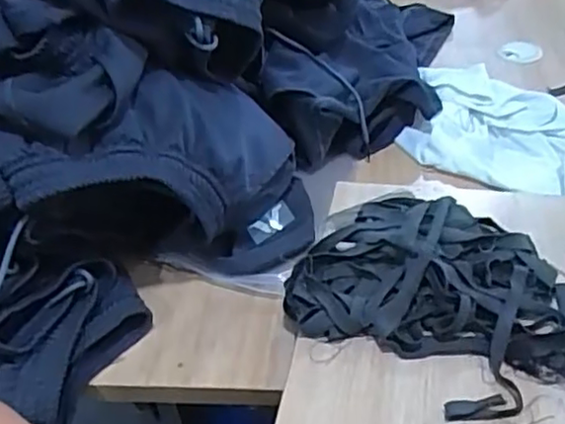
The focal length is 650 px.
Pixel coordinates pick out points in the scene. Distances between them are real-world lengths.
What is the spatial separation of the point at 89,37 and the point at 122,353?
285 millimetres

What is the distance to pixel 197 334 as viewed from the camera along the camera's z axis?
61.9 cm

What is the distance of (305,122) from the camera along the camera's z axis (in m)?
0.750

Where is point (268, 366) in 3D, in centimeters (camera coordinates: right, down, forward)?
(-1.2, 13.7, 58.3)

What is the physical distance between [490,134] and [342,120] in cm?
19.0

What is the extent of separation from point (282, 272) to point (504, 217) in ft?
0.742

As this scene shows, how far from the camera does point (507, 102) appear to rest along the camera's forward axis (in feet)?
2.620

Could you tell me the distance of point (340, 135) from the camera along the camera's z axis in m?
0.772

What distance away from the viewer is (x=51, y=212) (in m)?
0.568

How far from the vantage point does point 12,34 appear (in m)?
0.525

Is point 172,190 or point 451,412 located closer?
point 451,412

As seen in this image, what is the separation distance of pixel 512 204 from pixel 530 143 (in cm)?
15.8

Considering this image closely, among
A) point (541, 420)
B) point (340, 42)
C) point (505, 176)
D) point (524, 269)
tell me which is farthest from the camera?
point (340, 42)

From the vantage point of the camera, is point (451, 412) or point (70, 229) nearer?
point (451, 412)

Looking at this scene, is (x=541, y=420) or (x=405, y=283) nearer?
(x=541, y=420)

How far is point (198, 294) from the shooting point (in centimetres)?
65.6

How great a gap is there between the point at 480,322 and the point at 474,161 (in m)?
0.264

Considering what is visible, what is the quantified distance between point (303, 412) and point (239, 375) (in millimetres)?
96

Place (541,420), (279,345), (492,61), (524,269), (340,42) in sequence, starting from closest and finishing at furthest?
(541,420) < (524,269) < (279,345) < (340,42) < (492,61)

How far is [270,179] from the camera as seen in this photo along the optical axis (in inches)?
26.24

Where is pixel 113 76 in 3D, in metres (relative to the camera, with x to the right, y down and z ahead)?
(-0.145, -0.116, 0.561)

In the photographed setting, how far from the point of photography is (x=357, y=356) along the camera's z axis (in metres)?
0.534

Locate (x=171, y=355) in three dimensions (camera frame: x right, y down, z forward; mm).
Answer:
(-101, 131, 603)
